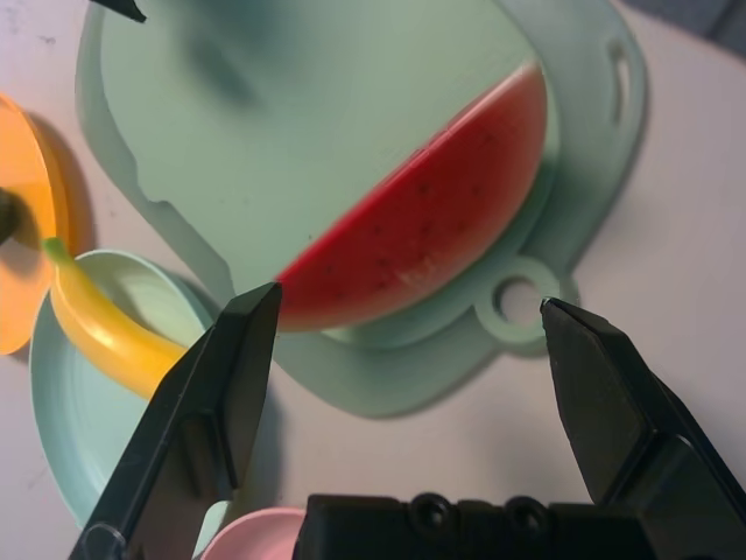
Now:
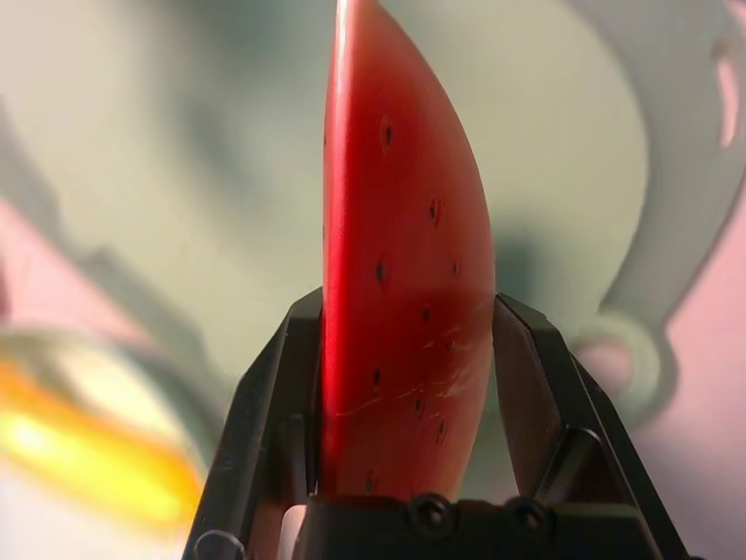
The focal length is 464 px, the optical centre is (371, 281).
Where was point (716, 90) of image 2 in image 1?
[614, 82]
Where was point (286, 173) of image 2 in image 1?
[298, 141]
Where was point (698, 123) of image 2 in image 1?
[600, 107]
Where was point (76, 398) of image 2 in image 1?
[135, 314]
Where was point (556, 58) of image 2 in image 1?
[499, 54]
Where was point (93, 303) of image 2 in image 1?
[153, 241]
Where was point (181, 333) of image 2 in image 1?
[214, 265]
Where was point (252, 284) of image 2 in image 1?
[267, 228]
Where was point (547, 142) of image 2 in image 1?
hidden
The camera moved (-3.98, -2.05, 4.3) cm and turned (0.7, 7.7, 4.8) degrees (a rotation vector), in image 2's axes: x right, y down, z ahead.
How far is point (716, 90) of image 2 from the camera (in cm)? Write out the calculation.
In image 1: (614, 82)
Lens distortion: small
Corrected for the turn = (614, 82) rotated by (-0.7, -7.7, -4.8) degrees = (523, 84)
Shift in x = 523 - 716 = -193 px
Pixels from centre = 523 - 371 = 152 px
Depth = (focal length * move right - pixels from centre * move ahead) / shift = (464 * (-3.98) - 152 * 4.3) / (-193) = (-1846.72 - 653.6) / (-193) = -2500.32 / (-193) = 13.0 cm
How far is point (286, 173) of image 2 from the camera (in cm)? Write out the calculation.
In image 1: (298, 141)
Lens distortion: small
Corrected for the turn = (298, 141) rotated by (-0.7, -7.7, -4.8) degrees = (221, 152)
Shift in x = 221 - 286 = -65 px
Pixels from centre = 221 - 371 = -150 px
Depth = (focal length * move right - pixels from centre * move ahead) / shift = (464 * (-3.98) - (-150) * 4.3) / (-65) = (-1846.72 - (-645)) / (-65) = -1201.72 / (-65) = 18.5 cm
